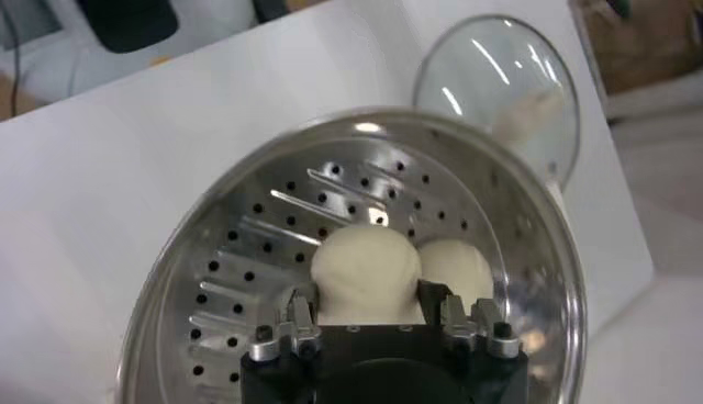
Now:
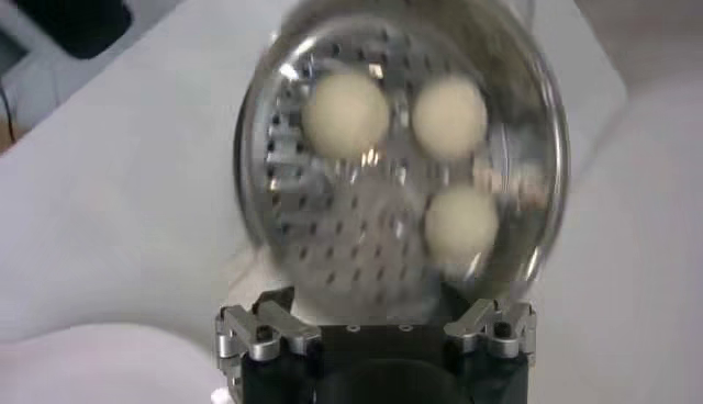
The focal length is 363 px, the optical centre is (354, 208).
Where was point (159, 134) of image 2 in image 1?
[118, 179]
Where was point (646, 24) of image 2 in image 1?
[689, 201]
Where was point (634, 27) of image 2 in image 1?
[675, 199]
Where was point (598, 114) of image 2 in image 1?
[618, 288]
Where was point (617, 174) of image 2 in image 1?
[625, 369]
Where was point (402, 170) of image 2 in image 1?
hidden
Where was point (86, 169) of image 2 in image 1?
[12, 194]
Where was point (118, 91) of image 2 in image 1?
[89, 119]
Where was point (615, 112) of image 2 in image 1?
[638, 290]
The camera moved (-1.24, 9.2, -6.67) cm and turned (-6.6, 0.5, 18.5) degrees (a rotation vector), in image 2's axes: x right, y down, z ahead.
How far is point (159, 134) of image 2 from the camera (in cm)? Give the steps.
In image 1: (118, 179)
Lens distortion: small
Without the rotation = (118, 179) rotated by (6.6, -0.5, -18.5) degrees = (109, 215)
Parallax in y = 215 − 134 = 81 px
Pixels from centre = 215 − 208 = 7 px
Depth = (focal length × move down − pixels from centre × move ahead) ÷ parallax = (363 × 9.2 − 7 × (-6.67)) ÷ 81 = (3339.6 − (-46.69)) ÷ 81 = 3386.29 ÷ 81 = 41.8 cm
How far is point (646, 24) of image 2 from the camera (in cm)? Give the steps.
In image 1: (689, 201)
Lens distortion: small
Without the rotation = (689, 201) rotated by (6.6, -0.5, -18.5) degrees = (665, 52)
Parallax in y = 52 − 24 = 28 px
Pixels from centre = 52 − 208 = -156 px
Depth = (focal length × move down − pixels from centre × move ahead) ÷ parallax = (363 × 9.2 − (-156) × (-6.67)) ÷ 28 = (3339.6 − 1040.52) ÷ 28 = 2299.08 ÷ 28 = 82.1 cm
